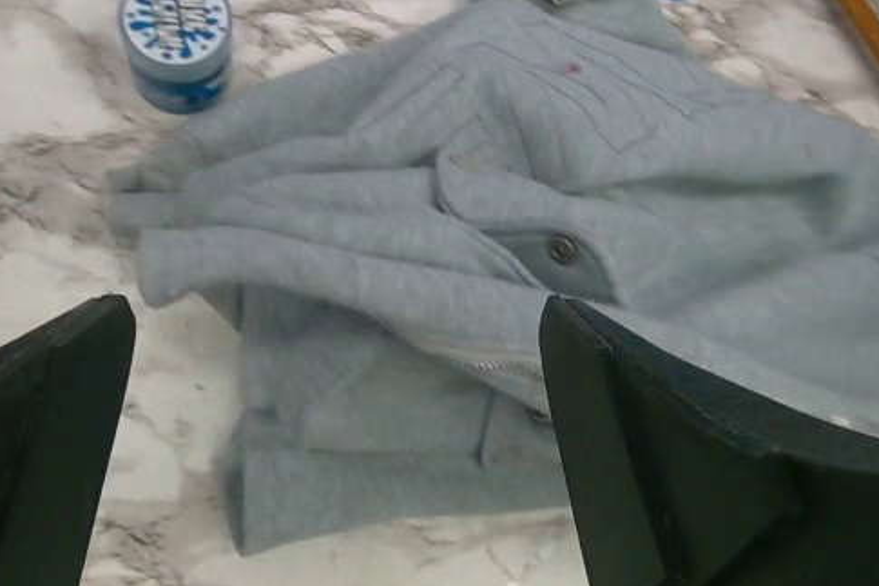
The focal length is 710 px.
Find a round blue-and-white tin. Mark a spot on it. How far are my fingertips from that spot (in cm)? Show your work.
Where the fingertips would meet: pixel (336, 315), depth ≈ 14.9 cm
Round blue-and-white tin: pixel (176, 37), depth ≈ 40.2 cm
Forward = object depth − fingertip depth = 40.2 − 14.9 = 25.3 cm
Right of the fingertips ≈ -10.2 cm
Down from the fingertips ≈ -12.5 cm
Distance = √(forward² + right² + down²) = √(25.3² + (-10.2)² + (-12.5)²) = 30.0 cm
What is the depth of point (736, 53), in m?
0.566
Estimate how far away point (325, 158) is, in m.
0.376
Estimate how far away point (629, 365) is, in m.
0.103
